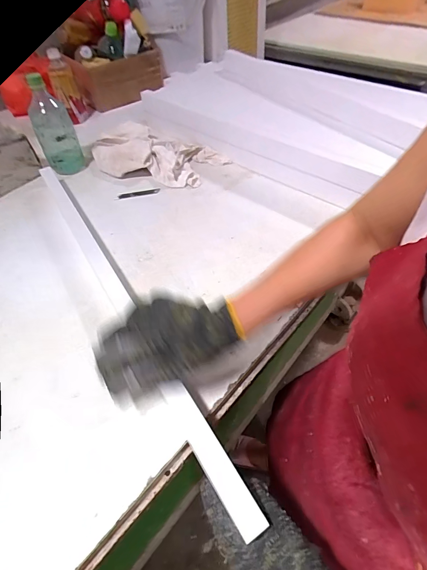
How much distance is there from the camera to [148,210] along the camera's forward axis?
0.711m

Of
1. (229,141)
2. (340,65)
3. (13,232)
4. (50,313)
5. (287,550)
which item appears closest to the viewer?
(287,550)

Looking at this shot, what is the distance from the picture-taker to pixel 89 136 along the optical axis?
1104 millimetres

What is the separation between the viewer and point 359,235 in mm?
369

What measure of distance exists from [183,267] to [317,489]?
1.241 feet

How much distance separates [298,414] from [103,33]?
139.4 centimetres

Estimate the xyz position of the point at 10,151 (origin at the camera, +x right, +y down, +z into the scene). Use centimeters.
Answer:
(-48.8, -32.1, 79.5)

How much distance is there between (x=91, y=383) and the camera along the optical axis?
1.506 feet

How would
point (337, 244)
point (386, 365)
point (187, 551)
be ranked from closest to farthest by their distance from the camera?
point (386, 365), point (337, 244), point (187, 551)

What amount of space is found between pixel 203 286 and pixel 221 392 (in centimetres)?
18.8

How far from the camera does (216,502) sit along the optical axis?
0.345m

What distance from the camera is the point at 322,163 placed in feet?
2.176

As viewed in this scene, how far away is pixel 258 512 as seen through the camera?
0.312 meters

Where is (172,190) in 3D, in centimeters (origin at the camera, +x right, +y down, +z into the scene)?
(-9.5, -21.6, 76.0)

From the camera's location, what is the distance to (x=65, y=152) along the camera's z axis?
84.3 centimetres

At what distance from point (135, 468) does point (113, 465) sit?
0.028 meters

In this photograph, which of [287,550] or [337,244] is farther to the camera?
[337,244]

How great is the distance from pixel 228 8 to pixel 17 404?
4.916 feet

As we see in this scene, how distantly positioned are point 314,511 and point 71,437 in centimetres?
30.8

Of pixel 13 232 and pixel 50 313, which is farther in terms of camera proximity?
pixel 13 232

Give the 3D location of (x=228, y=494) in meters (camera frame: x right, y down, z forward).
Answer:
(0.015, 0.209, 0.331)

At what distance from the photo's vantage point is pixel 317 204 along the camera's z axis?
66.5cm

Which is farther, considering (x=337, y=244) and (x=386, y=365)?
(x=337, y=244)
